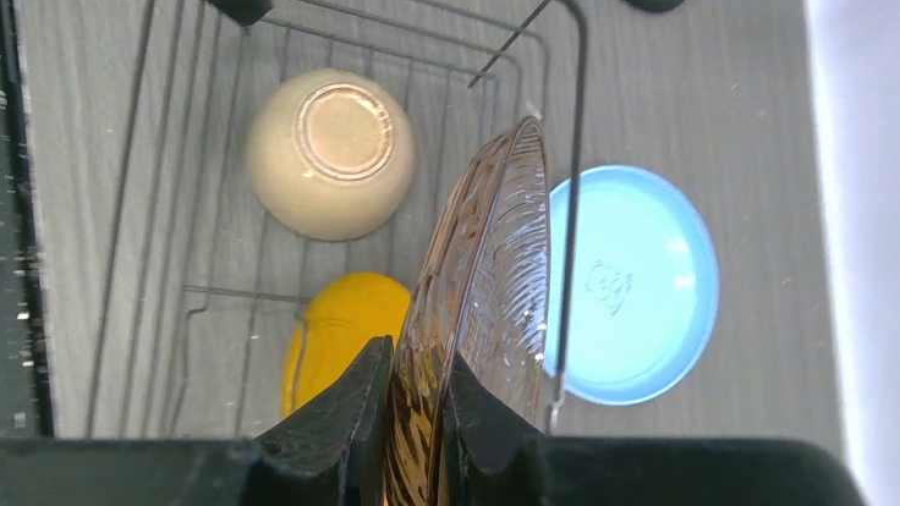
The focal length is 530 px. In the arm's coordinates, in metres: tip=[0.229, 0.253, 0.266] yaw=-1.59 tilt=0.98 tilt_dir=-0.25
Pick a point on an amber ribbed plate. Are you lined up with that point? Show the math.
Amber ribbed plate: at (473, 254)
Spot straight below the gripper: (321, 336)
Error right in the image ~ 0.012 m
Error up in the image ~ 0.025 m
Image right, in the arm's axes = (cos(yaw), sin(yaw)) = (cos(-1.59), sin(-1.59)) = (-0.019, -1.000)
Image up, in the arm's axes = (-sin(yaw), cos(yaw)) = (1.000, -0.019)
Move = error right * image right + error up * image up = 0.012 * (-0.019, -1.000) + 0.025 * (1.000, -0.019) = (0.025, -0.012) m
Goal = tip + move = (0.229, 0.253) + (0.025, -0.012) = (0.254, 0.241) m
Distance to move = sqrt(0.025**2 + (-0.012)**2) = 0.028 m
Lined up (within 0.02 m)? 0.028 >= 0.02, so no
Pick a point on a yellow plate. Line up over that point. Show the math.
Yellow plate: at (355, 312)
Spot straight below the gripper: (321, 336)
Error right in the image ~ 0.017 m
Error up in the image ~ 0.014 m
Image right, in the arm's axes = (cos(yaw), sin(yaw)) = (cos(-1.59), sin(-1.59)) = (-0.019, -1.000)
Image up, in the arm's axes = (-sin(yaw), cos(yaw)) = (1.000, -0.019)
Move = error right * image right + error up * image up = 0.017 * (-0.019, -1.000) + 0.014 * (1.000, -0.019) = (0.014, -0.017) m
Goal = tip + move = (0.229, 0.253) + (0.014, -0.017) = (0.243, 0.236) m
Distance to move = sqrt(0.014**2 + (-0.017)**2) = 0.022 m
Lined up before the move (within 0.02 m)? 0.022 >= 0.02, so no
